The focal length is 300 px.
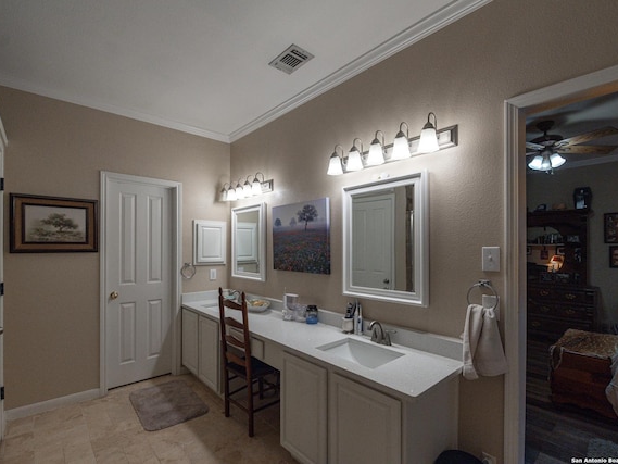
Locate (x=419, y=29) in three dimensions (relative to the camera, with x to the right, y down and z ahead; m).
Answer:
(0.68, -1.24, 1.84)

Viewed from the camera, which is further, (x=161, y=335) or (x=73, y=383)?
(x=161, y=335)

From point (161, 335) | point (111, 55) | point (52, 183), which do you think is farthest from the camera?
point (161, 335)

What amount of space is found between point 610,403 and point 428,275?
2.01 metres

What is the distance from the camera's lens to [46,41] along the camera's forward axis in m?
2.07

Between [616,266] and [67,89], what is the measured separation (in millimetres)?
6594

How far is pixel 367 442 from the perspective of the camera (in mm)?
1446

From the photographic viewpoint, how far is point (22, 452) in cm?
212

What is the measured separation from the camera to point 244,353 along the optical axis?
2425mm

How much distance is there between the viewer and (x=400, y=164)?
198 centimetres

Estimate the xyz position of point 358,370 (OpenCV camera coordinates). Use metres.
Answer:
(0.25, 0.70, 1.52)

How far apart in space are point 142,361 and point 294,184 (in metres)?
2.41

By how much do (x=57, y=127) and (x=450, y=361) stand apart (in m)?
3.58

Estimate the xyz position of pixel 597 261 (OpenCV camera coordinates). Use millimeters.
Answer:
(4042, 410, 4119)

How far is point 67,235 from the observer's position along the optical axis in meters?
2.75

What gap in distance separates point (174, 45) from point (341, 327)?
2.32 meters

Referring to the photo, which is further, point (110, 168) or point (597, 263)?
point (597, 263)

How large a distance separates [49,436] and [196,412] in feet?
3.32

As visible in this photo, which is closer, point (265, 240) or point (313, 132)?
point (313, 132)

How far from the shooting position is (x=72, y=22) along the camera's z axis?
1.89 m

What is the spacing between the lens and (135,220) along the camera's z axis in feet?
10.4

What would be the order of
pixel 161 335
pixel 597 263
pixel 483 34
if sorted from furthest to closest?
pixel 597 263 → pixel 161 335 → pixel 483 34

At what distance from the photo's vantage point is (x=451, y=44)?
1.73 metres
